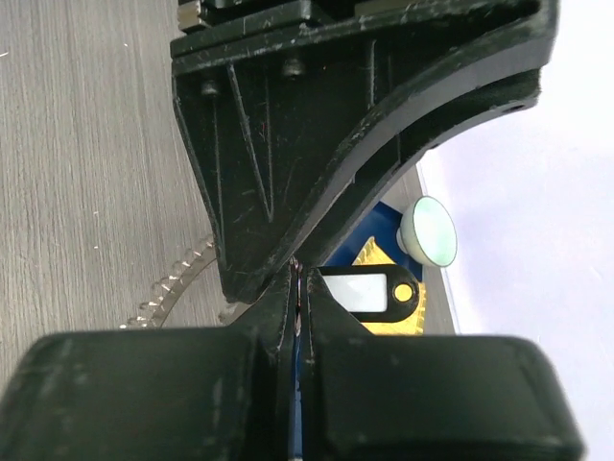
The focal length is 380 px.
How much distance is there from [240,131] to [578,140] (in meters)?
0.575

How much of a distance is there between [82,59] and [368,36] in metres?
0.423

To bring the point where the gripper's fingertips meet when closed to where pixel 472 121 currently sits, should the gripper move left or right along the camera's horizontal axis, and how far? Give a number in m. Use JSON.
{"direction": "right", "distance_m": 0.061}

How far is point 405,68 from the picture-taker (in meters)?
0.093

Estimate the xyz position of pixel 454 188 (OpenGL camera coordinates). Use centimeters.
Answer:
(26.3, 7.5, -67.6)

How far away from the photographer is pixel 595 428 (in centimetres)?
51.6

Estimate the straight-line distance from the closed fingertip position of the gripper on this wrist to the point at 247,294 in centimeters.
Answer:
2.6

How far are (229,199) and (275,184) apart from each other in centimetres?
2.0

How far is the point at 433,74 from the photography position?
8.2 centimetres

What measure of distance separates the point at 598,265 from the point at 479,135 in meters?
0.266

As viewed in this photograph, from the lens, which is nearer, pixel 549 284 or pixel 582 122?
pixel 582 122

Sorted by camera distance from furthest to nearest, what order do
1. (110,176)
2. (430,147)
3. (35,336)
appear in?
(110,176) → (35,336) → (430,147)

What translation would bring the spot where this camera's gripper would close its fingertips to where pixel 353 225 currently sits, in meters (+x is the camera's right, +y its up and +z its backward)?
(0.021, 0.020, -0.004)

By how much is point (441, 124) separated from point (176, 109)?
9.0 cm

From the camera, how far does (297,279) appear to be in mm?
125

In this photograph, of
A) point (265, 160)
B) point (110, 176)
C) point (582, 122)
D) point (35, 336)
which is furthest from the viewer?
point (582, 122)

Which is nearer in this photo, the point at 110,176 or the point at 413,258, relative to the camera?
the point at 110,176

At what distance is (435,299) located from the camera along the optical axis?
0.632m

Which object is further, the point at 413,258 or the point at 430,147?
the point at 413,258

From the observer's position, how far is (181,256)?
40.5cm

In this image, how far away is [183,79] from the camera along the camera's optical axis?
112 millimetres

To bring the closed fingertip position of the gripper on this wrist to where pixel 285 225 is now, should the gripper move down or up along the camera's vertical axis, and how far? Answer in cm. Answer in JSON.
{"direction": "up", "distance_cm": 1.9}

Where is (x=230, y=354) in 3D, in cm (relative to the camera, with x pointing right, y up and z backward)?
(-0.7, -1.1, -3.4)

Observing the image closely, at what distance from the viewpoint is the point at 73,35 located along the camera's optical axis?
396 mm

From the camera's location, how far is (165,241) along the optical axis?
399 millimetres

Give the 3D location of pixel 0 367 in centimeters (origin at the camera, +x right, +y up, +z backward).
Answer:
(-24.8, -11.0, -29.9)

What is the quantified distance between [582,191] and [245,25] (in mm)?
581
